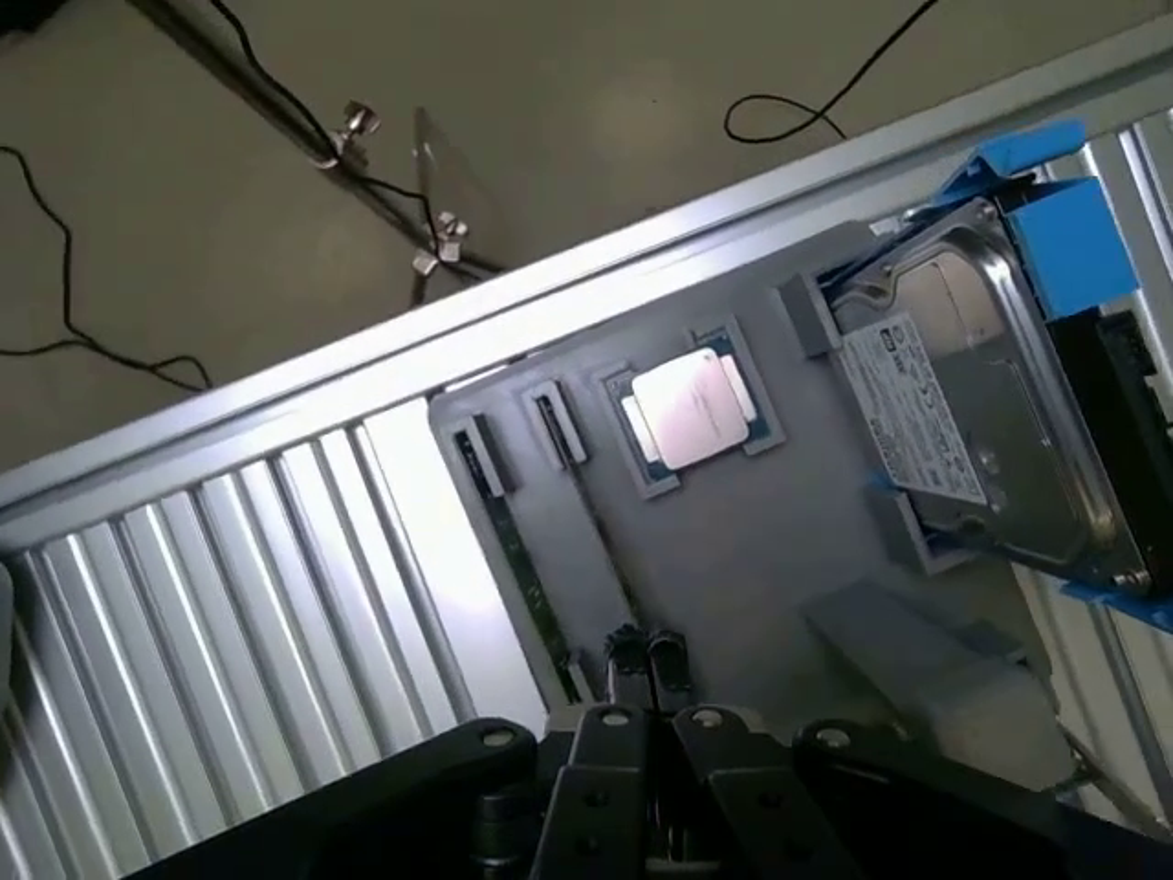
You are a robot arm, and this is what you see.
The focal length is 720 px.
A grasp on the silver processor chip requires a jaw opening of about 48mm.
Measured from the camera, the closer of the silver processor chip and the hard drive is the hard drive.
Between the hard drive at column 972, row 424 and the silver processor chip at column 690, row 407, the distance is 115mm.
